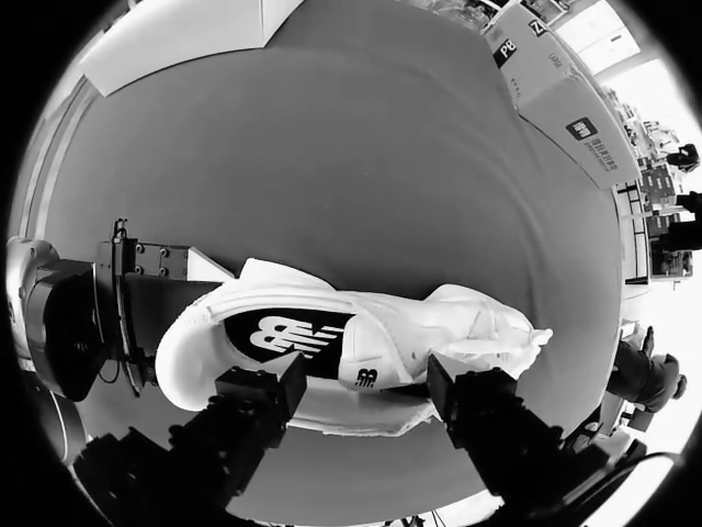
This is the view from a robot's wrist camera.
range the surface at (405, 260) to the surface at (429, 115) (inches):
6.9
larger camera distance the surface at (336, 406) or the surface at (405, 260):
surface at (405, 260)
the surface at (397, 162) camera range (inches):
8.0
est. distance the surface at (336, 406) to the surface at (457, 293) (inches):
5.5
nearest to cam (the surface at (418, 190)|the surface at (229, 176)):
surface at (229, 176)
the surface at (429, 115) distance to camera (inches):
8.5
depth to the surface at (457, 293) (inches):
7.7
